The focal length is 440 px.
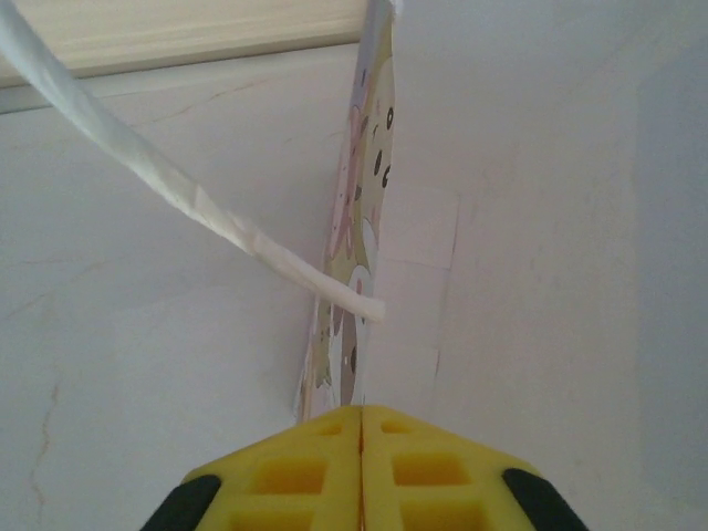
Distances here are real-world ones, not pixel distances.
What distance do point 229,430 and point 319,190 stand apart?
8.09 inches

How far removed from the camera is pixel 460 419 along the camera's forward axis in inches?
14.12

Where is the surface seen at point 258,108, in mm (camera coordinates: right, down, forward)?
(-84, -135, 377)

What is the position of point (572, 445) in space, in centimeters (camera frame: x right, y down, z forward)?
(18.6, 15.4, 36.8)

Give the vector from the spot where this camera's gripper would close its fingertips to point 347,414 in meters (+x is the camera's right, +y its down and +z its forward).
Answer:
(-0.003, -0.006, -0.009)

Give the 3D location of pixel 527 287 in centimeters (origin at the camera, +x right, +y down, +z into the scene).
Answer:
(15.3, 2.0, 38.6)

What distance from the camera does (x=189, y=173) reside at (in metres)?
0.359

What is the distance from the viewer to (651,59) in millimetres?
446

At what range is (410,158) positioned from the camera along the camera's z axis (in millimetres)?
389

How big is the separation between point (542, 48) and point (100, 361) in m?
0.487

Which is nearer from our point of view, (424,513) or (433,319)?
(424,513)

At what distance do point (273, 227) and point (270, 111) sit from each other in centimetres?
10.4

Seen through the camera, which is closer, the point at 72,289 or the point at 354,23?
the point at 72,289

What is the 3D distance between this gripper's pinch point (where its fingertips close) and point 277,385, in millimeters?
263

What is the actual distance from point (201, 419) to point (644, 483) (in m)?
0.374

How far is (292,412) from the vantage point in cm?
34.0

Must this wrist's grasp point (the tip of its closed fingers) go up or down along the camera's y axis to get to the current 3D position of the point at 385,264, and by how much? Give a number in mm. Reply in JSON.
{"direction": "up", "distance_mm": 35}

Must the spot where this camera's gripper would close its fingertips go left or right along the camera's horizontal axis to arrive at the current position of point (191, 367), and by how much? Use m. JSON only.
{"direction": "left", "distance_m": 0.127}

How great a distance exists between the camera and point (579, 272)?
395 mm

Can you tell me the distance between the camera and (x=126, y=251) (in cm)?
34.2

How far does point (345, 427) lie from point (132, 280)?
31.2 cm

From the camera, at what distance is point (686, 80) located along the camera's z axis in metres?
0.447

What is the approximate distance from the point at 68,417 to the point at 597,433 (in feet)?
1.402

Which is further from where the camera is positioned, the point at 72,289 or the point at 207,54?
the point at 207,54

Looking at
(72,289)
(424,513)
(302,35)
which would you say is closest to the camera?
(424,513)

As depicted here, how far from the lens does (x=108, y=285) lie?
13.22 inches

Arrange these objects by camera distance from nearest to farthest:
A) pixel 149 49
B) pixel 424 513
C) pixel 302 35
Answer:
pixel 424 513
pixel 149 49
pixel 302 35
